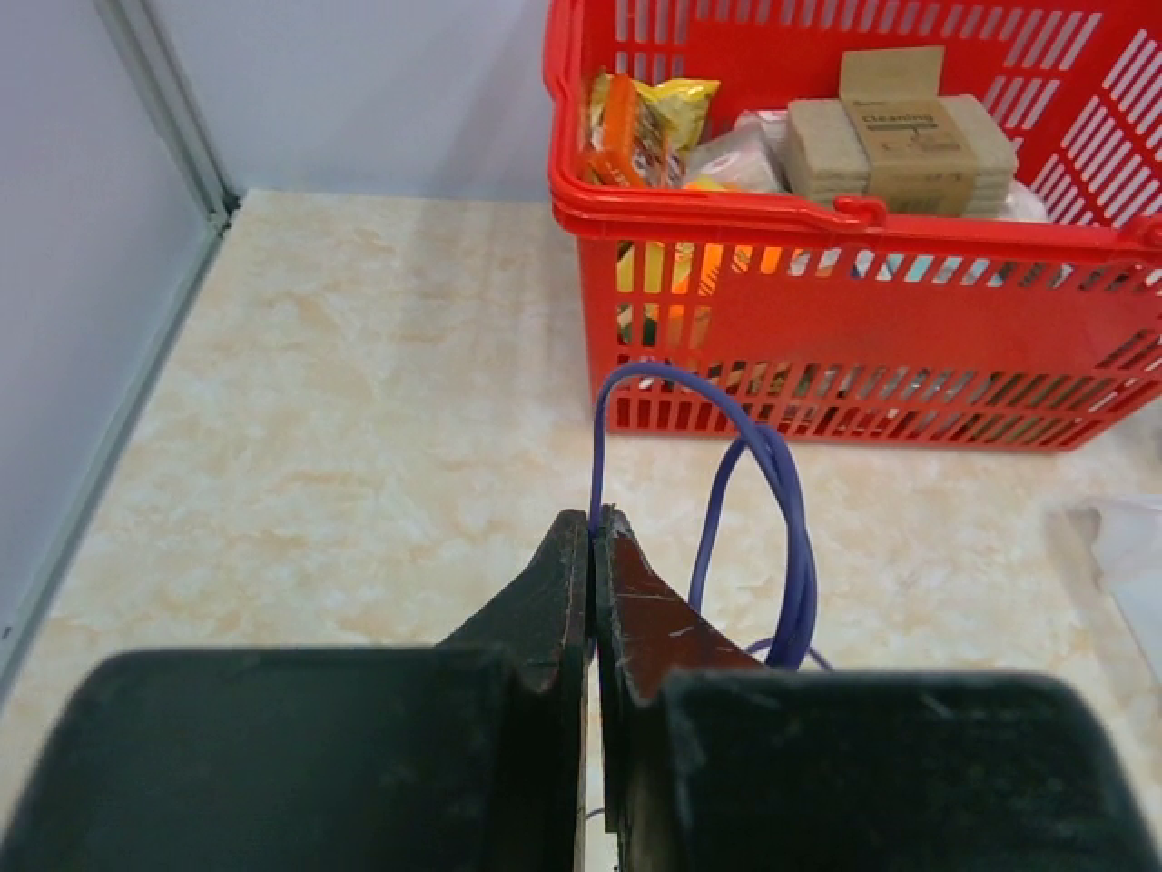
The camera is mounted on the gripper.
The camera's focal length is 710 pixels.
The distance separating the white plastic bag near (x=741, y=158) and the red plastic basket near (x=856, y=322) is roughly 20.4 cm.
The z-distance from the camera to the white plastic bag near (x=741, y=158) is 54.7 cm.
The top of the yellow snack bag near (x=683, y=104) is 14.3 cm above the work surface.
